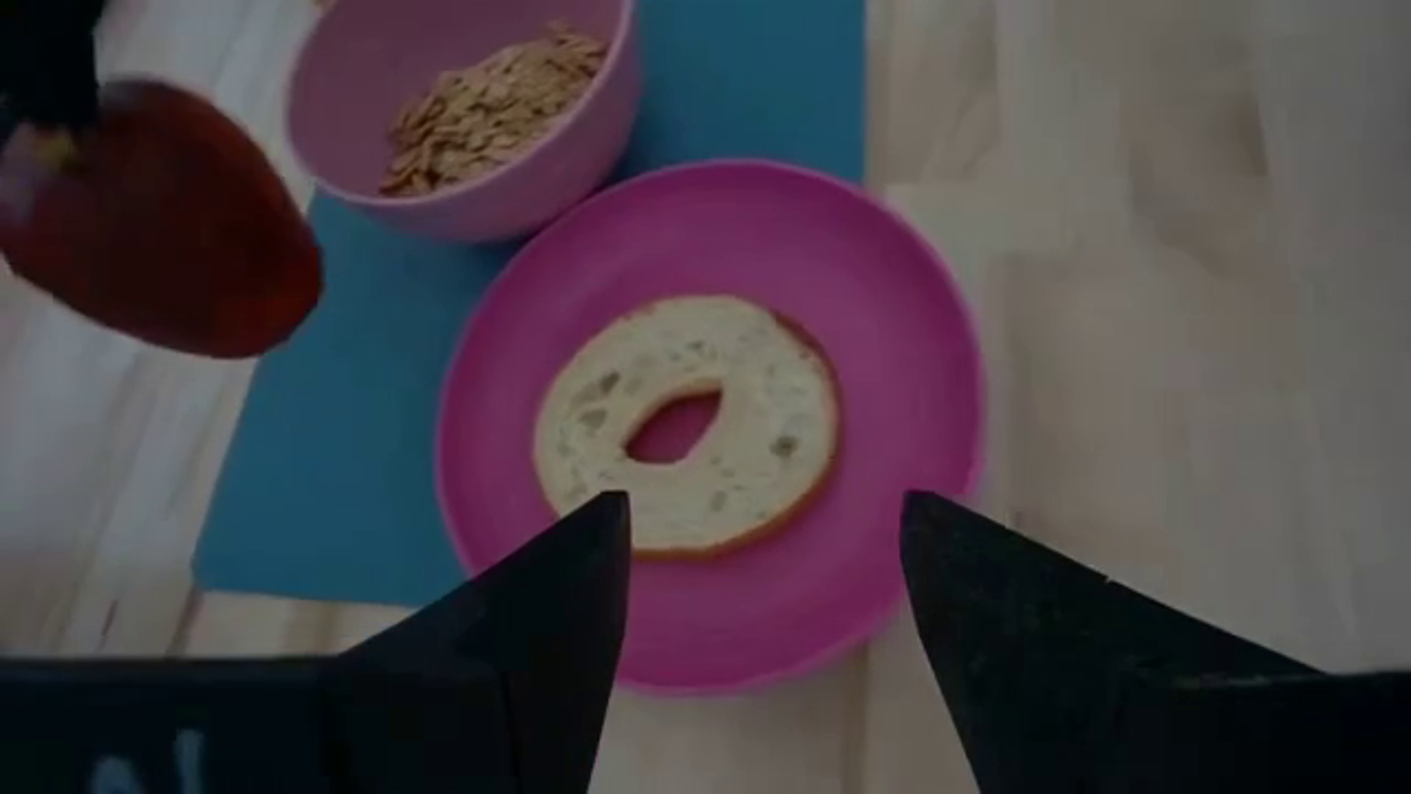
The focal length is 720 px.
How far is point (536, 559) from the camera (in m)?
0.080
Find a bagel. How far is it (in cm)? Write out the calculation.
Position in the image: (688, 424)
Edge pixels: (536, 426), (836, 426)
Apparent size = 836 − 536 = 300 px
Real size ≈ 10.9 cm
Depth = focal length × real size / apparent size = 720 × 10.9 / 300 = 26.2 cm
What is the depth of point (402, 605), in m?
0.279
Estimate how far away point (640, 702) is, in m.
0.248
